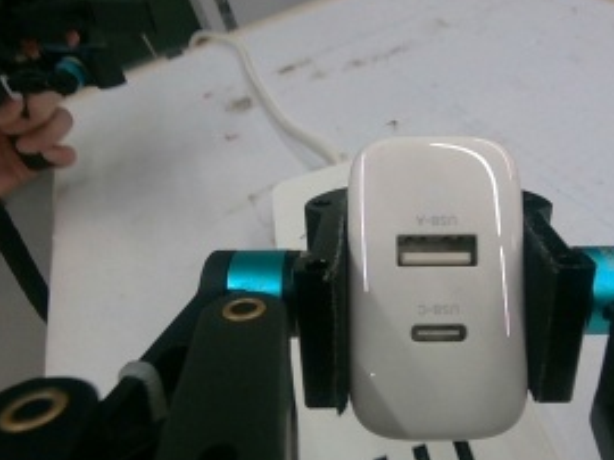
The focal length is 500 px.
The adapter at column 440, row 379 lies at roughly 0.095m from the camera.
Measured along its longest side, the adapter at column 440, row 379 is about 0.059m.
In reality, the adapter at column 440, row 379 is 0.033m wide.
